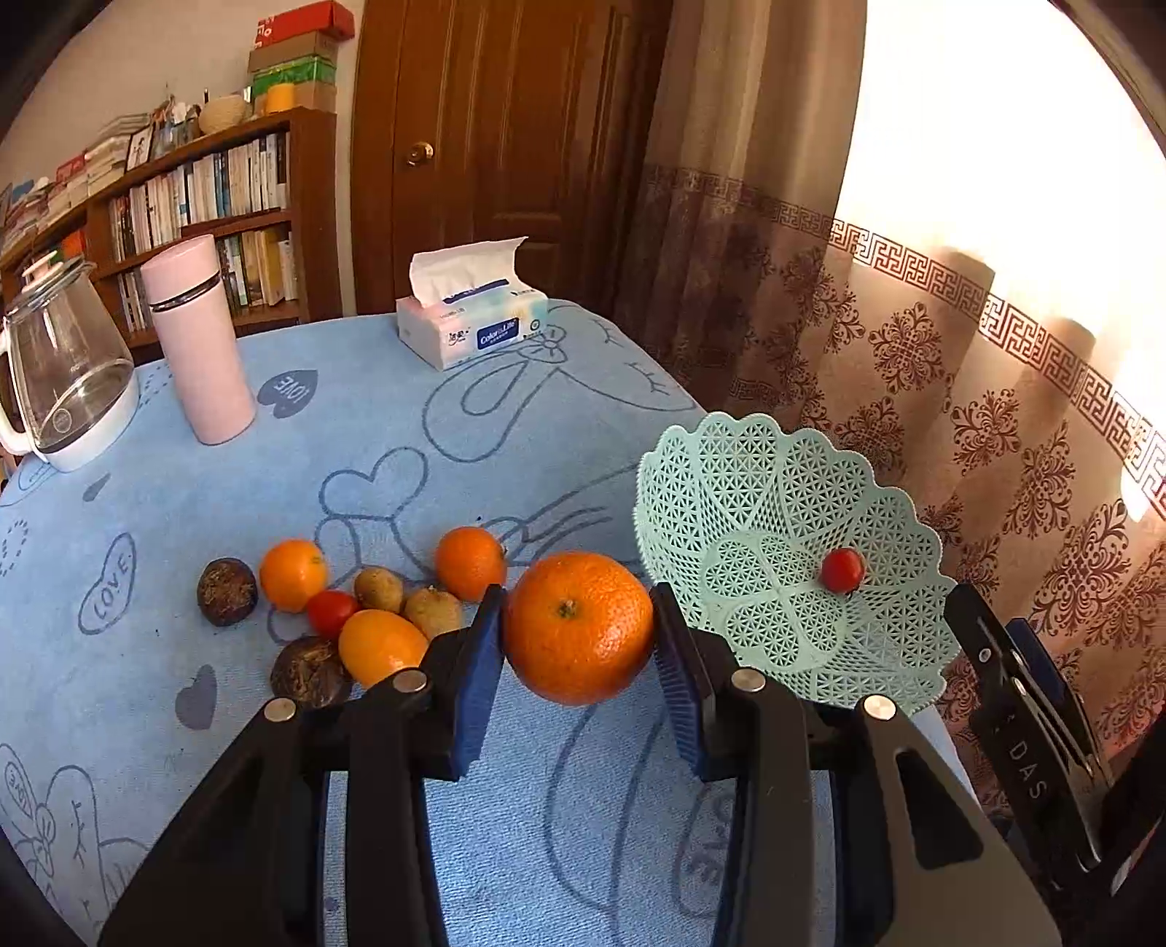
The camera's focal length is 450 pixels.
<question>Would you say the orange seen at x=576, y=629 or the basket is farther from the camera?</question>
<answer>In terms of distance to the camera, between the orange seen at x=576, y=629 and the basket the larger belongs to the basket.</answer>
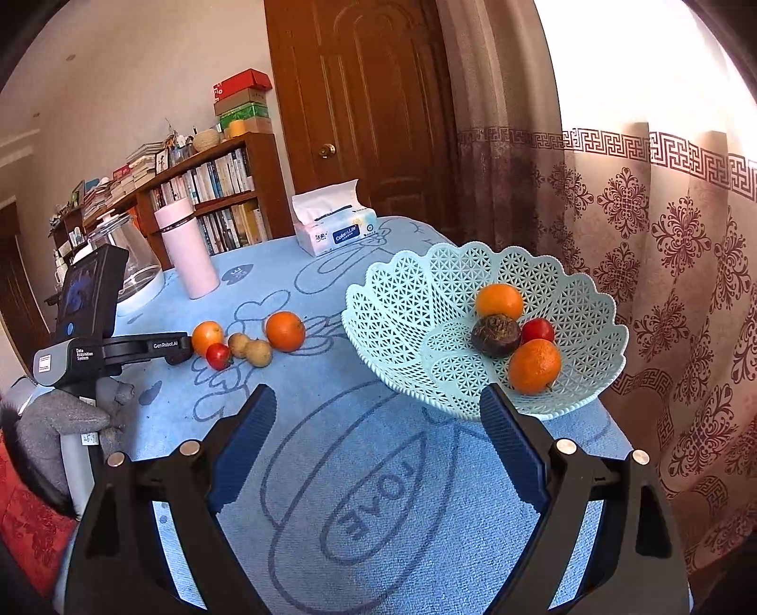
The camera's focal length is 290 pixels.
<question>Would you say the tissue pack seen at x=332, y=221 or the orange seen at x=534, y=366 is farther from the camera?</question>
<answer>In terms of distance to the camera, between the tissue pack seen at x=332, y=221 and the orange seen at x=534, y=366 the larger belongs to the tissue pack.</answer>
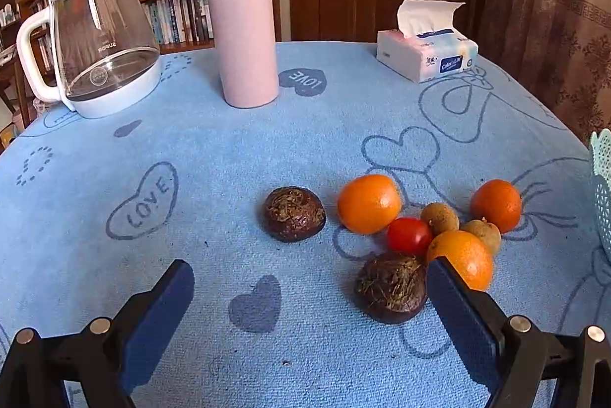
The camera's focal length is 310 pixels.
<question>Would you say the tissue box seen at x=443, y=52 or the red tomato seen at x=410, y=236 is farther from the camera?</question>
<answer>In terms of distance to the camera, between the tissue box seen at x=443, y=52 and the red tomato seen at x=410, y=236 the larger belongs to the tissue box.</answer>
